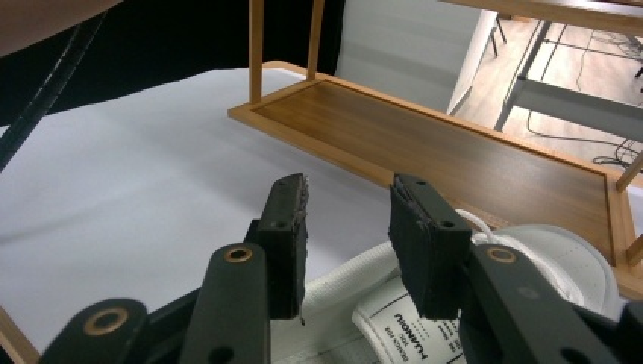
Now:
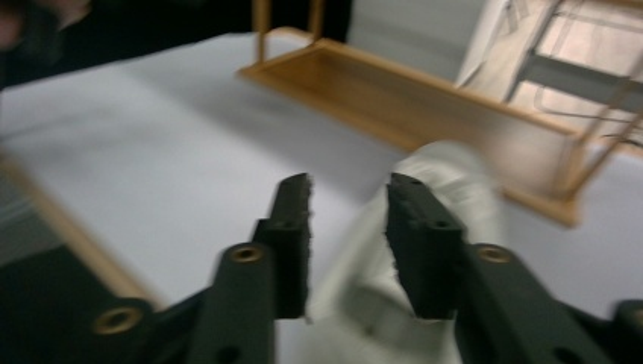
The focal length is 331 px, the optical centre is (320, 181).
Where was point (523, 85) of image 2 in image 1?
[512, 110]
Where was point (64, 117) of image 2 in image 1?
[13, 176]
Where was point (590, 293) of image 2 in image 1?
out of view
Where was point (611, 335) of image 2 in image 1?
on the gripper
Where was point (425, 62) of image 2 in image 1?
[415, 89]
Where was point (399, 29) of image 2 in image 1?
[388, 57]
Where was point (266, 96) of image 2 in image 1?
[260, 140]
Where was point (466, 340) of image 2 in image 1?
on the gripper
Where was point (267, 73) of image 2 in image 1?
[261, 113]
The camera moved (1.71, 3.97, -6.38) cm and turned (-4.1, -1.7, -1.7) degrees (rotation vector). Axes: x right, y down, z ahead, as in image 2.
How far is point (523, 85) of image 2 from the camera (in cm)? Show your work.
Same point in image 1: (512, 110)
Lens distortion: small
With the camera's turn undone = (512, 110) rotated by (4.1, 1.7, 1.7) degrees = (531, 89)
Shift in x = 531 − 523 = 8 px, too small to triangulate
Depth ≈ 226.2 cm
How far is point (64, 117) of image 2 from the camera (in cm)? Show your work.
Same point in image 1: (13, 176)
Lens distortion: small
With the camera's turn undone = (13, 176) rotated by (4.1, 1.7, 1.7) degrees = (30, 144)
Shift in x = 30 − 64 = -34 px
Pixels from centre = 30 − 320 = -290 px
Depth = (focal length × move right − pixels from centre × move ahead) ÷ shift = (331 × 1.71 − (-290) × (-6.38)) ÷ (-34) = (566.01 − 1850.2) ÷ (-34) = -1284.19 ÷ (-34) = 37.8 cm
